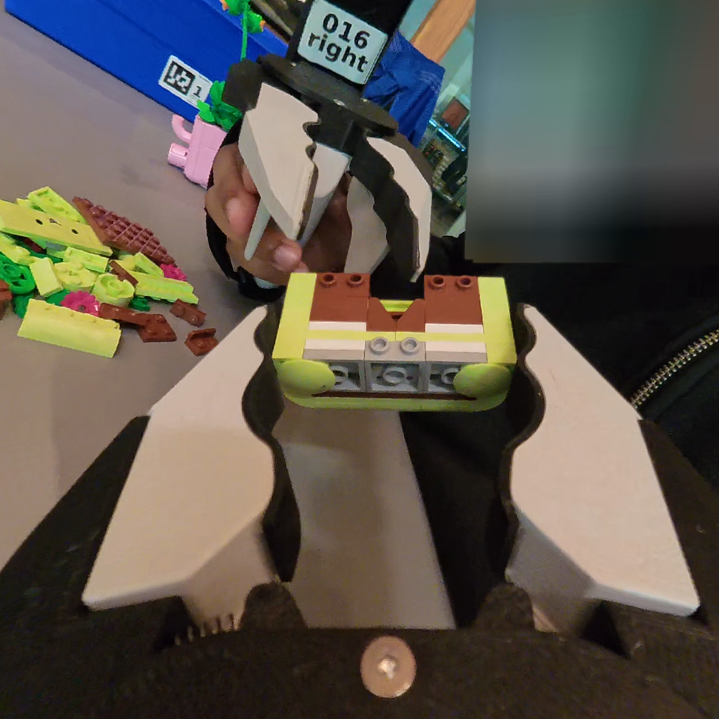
> Depth of the small brick assembly at pixel (393, 339) minus depth of point (239, 680)?
Approximately 7.2 cm.
> In the actual world, the small brick assembly at pixel (393, 339) is how far from point (327, 410)?
15.1 cm
> Checking: how far is the grey table at pixel (23, 396) from my camera right now?
Roughly 16.9 cm.
> does the camera sit more than 20 cm from point (94, 41)
yes
> Compute the norm of the vector from the grey table at pixel (23, 396) to point (66, 339).
3.2 cm or so.
> What is the depth value of point (41, 235)?
About 20.6 cm.
> What is the depth value of point (149, 423)?
Estimated at 9.2 cm.
> Estimate the depth separation of point (66, 339) relative to point (604, 430).
About 10.9 cm further away.
